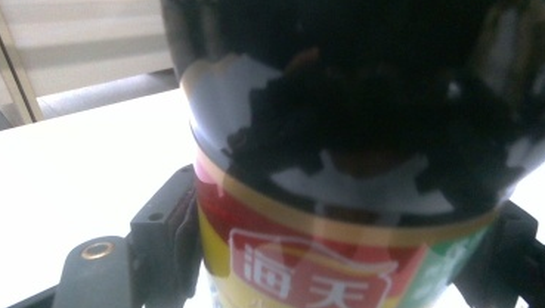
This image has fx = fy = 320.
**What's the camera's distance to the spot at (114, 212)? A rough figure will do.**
approx. 21 centimetres

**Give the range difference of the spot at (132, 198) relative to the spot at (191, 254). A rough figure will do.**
approx. 14 centimetres

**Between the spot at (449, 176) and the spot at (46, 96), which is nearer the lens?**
the spot at (449, 176)

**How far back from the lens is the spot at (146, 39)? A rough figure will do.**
approx. 140 centimetres

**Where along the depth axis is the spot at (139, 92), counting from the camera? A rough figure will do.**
approx. 152 centimetres

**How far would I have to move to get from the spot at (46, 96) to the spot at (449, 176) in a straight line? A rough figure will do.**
approx. 156 centimetres

